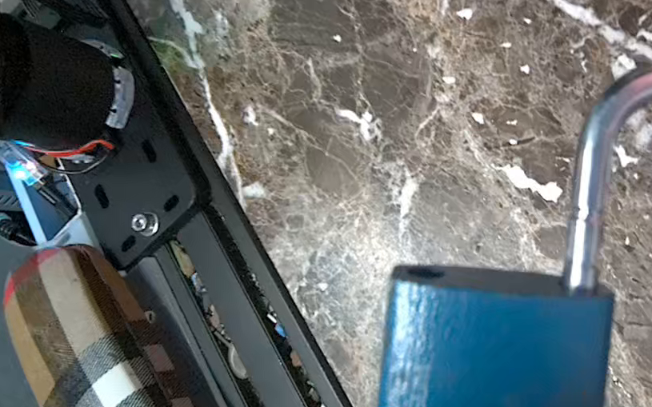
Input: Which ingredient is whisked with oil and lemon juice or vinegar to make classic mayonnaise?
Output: Classic mayonnaise is made by whisking egg yolks with oil and lemon juice or vinegar.
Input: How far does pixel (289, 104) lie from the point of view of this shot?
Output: 12.8 inches
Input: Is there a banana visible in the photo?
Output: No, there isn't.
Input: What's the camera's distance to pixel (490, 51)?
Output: 10.5 inches
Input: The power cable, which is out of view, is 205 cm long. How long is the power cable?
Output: The power cable is 205 cm long.
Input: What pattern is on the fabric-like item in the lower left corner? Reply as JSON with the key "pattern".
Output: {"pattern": "plaid"}
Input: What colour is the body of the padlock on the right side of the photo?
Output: Blue
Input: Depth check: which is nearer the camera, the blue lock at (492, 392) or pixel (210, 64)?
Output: the blue lock at (492, 392)
